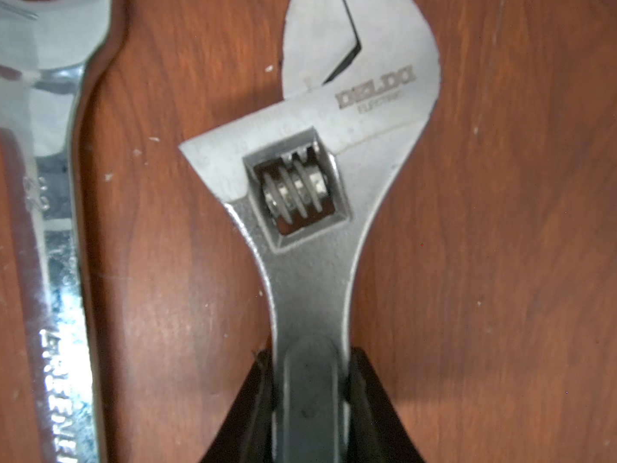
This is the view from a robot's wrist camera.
<question>Where is the smaller open-ended wrench at (40, 49) relative to my fingertips, in my own frame in millimetres? Return JSON. Use signs: + is left and down and forward.</question>
<answer>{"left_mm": 69, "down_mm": -88, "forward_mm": 17}</answer>
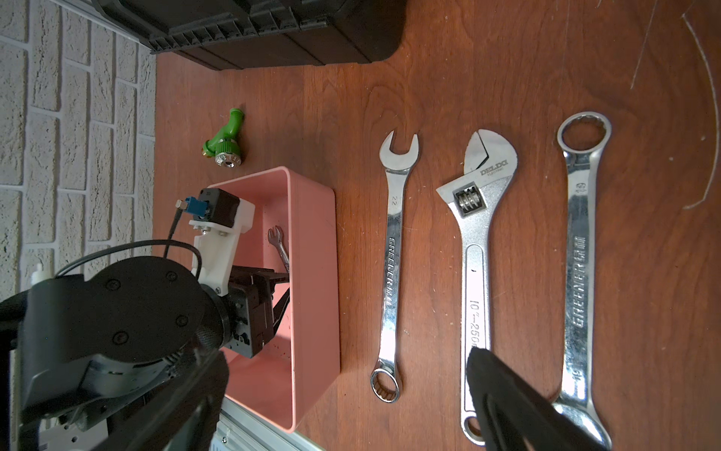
<question>Where is the pink box at (279, 382) relative to my fingertips, in my own frame in millimetres? Return JSON. Positive means left and down and forward.</question>
<answer>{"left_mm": 88, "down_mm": 204, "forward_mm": 126}</answer>
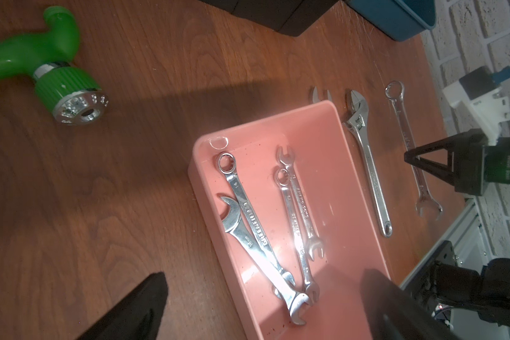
<question>Where is the green tap at (36, 55) relative to my fingertips, in my own frame in millimetres? Return JSON. Count left and down and forward as positive.</question>
<answer>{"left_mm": 168, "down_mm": -81, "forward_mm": 104}</answer>
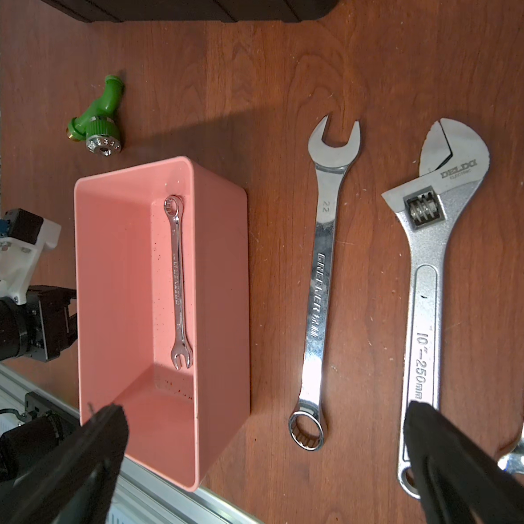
<question>Where is the pink box at (173, 439) relative to my fingertips, in my own frame in millimetres? Return JSON. Count left and down and forward as positive.</question>
<answer>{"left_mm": 91, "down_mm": 175, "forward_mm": 111}</answer>
